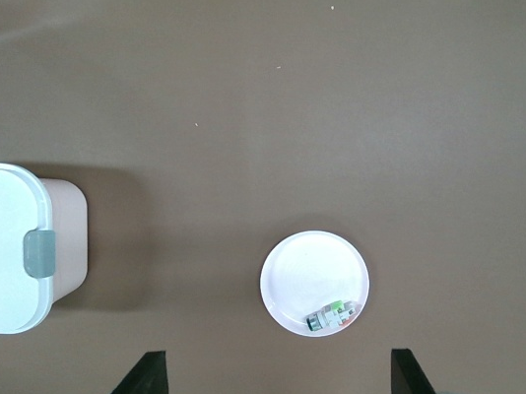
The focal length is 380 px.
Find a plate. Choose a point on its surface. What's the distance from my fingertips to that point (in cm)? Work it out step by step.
Where the fingertips would meet: at (279, 357), depth ≈ 16.4 cm
Plate: at (314, 270), depth ≈ 65.8 cm
Ahead = object depth - fingertip depth = 65.8 - 16.4 = 49.4 cm
Right of the fingertips ≈ 2.8 cm
Down from the fingertips ≈ 3.0 cm
Straight-line distance = √(ahead² + right² + down²) = √(49.4² + 2.8² + 3.0²) = 49.6 cm
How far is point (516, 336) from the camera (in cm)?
66.3
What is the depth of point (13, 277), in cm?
51.7
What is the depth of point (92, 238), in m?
0.669
